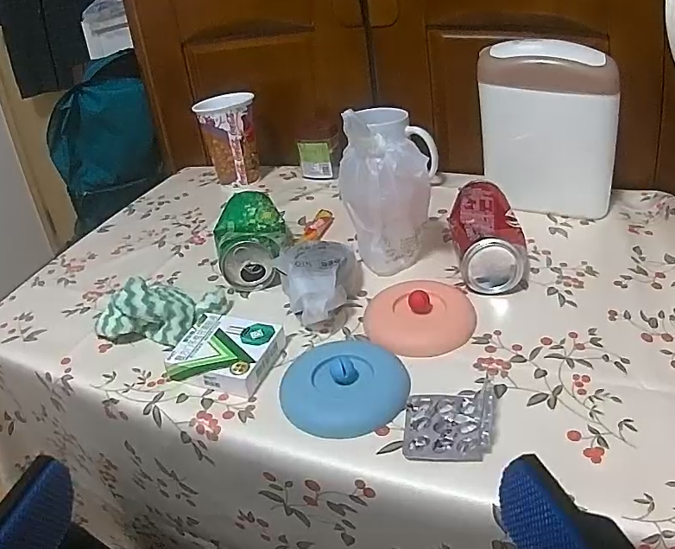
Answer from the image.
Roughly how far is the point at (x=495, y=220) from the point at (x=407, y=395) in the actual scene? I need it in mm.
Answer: ~230 millimeters
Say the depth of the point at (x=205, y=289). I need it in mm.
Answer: ~541 millimeters
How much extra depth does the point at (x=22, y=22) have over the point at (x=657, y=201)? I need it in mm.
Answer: ~858 millimeters
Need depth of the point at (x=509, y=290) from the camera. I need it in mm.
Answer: ~478 millimeters
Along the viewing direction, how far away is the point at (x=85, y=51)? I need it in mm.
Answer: ~1444 millimeters
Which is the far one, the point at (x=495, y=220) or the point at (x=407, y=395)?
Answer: The point at (x=495, y=220)
